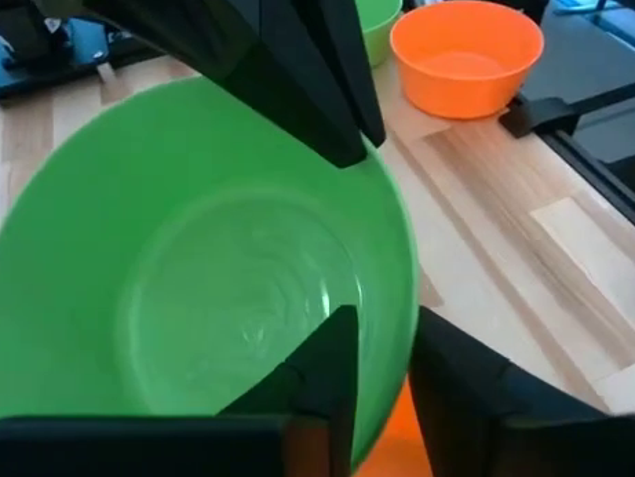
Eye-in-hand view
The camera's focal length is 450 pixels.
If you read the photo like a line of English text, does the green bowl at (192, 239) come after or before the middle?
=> Before.
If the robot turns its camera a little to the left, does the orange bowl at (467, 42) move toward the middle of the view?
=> No.
